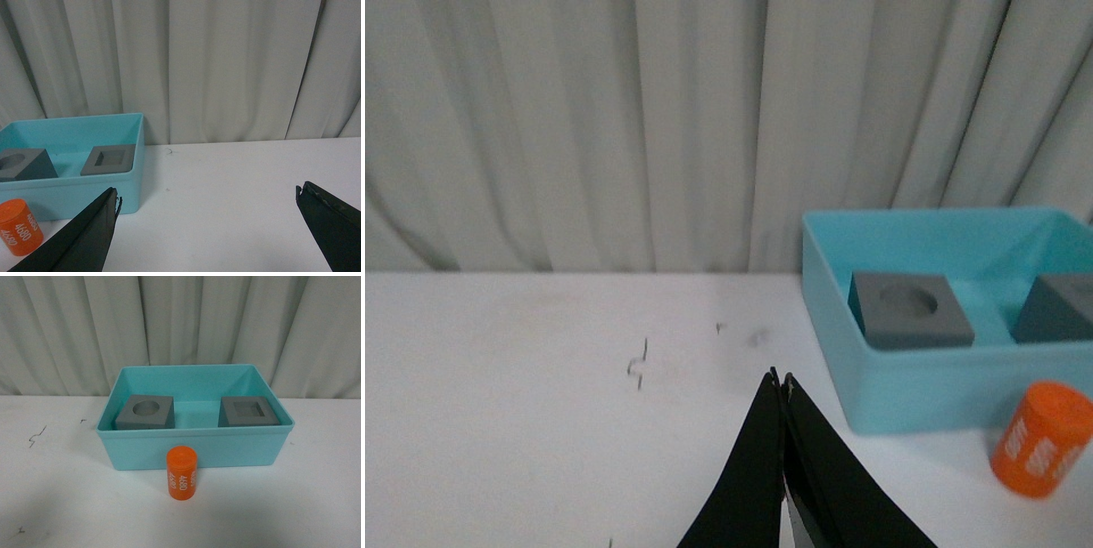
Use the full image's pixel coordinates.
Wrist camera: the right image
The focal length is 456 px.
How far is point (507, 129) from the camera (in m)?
0.481
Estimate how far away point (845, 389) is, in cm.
39.6
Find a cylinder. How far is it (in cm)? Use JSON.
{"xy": [1042, 439], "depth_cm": 31.1}
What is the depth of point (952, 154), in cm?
50.5
